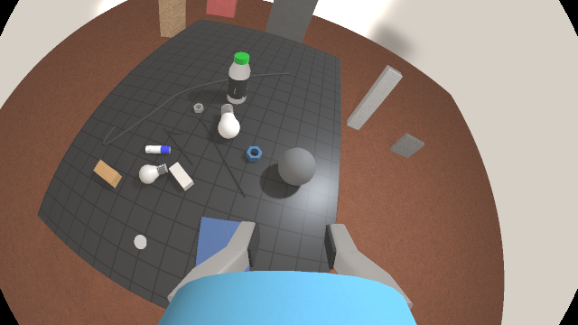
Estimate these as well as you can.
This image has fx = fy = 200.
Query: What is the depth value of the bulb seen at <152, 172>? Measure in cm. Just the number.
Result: 26.9
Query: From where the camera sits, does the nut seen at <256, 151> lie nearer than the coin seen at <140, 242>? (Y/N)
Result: N.
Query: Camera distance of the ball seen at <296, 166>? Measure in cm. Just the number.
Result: 31.2
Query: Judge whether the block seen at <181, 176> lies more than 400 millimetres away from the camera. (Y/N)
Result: N.
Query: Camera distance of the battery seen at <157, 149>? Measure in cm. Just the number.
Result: 30.4
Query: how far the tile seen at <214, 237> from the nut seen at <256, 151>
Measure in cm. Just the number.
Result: 17.6
